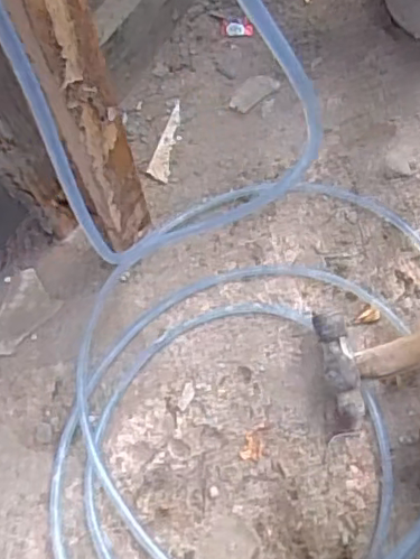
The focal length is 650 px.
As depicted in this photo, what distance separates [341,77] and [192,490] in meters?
0.56

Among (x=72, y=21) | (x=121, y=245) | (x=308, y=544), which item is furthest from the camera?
(x=121, y=245)

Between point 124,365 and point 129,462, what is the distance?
99 millimetres

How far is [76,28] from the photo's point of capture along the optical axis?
45.8 cm

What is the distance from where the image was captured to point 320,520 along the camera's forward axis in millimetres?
671

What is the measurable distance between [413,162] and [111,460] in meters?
0.49

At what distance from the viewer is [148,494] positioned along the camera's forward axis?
2.252 feet

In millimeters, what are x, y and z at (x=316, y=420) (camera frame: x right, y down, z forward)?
(113, 143, 705)

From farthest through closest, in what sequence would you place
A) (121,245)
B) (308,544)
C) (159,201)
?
(159,201) > (121,245) > (308,544)

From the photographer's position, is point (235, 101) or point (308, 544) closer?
point (308, 544)

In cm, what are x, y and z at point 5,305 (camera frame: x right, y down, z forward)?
(-23.1, 2.3, 79.4)

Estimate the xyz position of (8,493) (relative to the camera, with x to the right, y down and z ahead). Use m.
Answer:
(-0.187, 0.196, 0.696)

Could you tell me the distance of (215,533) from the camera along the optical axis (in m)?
0.67

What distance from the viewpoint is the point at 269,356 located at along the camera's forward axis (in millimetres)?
730

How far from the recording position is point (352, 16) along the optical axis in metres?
0.94

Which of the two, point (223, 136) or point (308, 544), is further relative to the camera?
point (223, 136)

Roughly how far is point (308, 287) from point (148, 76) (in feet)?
1.32

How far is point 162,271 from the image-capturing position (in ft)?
2.60

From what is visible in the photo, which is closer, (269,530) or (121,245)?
(269,530)

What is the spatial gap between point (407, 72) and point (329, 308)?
38.6 centimetres

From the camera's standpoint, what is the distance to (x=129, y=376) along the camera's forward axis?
2.427 feet

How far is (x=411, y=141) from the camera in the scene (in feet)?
2.69

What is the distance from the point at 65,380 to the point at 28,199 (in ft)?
0.65
